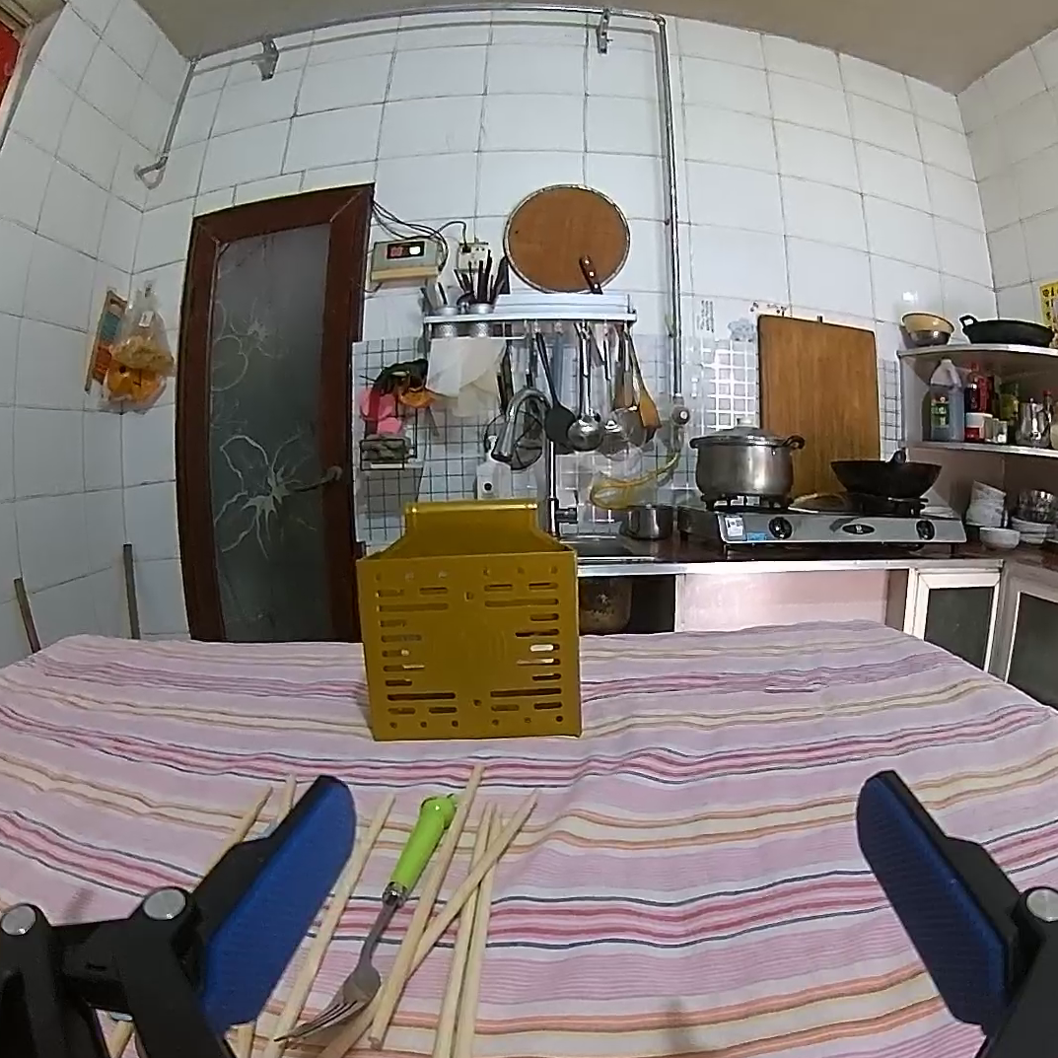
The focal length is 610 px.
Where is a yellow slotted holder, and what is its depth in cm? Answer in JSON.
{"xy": [471, 602], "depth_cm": 40.5}
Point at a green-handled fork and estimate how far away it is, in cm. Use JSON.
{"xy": [362, 985], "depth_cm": 18.6}
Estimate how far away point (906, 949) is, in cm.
19.0
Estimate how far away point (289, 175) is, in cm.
142.2
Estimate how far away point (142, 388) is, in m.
1.440
